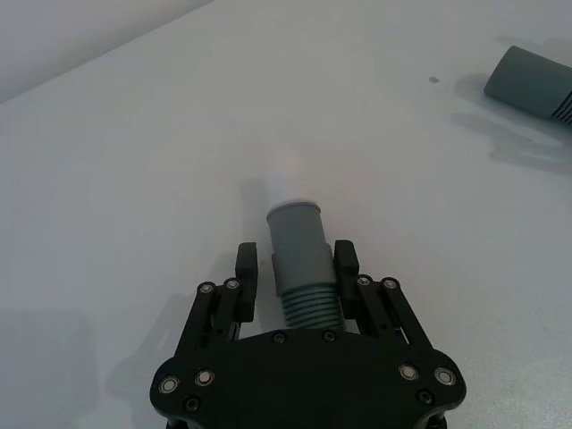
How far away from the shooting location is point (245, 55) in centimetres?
23.9

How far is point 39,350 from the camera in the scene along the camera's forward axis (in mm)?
142

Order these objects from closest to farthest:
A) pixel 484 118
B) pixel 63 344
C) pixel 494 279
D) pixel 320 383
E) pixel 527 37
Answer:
pixel 320 383
pixel 63 344
pixel 494 279
pixel 484 118
pixel 527 37

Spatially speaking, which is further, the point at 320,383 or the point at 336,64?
the point at 336,64

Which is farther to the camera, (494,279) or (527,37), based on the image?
(527,37)

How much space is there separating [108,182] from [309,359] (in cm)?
14.3

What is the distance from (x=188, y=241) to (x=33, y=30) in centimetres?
18.6

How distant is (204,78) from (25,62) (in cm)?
12.2

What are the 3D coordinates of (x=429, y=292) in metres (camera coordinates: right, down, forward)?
(0.068, 0.036, 0.165)

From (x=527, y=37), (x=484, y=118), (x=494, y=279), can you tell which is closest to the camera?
(x=494, y=279)

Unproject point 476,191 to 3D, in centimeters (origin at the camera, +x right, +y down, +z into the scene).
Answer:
(10.7, -1.3, 19.4)

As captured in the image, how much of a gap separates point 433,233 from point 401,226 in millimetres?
16

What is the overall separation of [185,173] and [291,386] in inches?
5.16

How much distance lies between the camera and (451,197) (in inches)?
7.53

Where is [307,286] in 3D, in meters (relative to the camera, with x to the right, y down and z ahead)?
(0.009, 0.029, 0.145)

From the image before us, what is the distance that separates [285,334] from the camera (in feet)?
0.353

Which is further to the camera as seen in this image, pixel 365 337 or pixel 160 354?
pixel 160 354

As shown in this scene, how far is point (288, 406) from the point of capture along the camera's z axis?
0.086 metres

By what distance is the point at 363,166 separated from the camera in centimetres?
19.7

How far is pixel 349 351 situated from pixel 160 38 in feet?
0.798

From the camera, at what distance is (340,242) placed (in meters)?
0.158

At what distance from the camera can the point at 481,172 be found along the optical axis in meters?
0.201

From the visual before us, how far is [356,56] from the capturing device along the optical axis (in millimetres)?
243
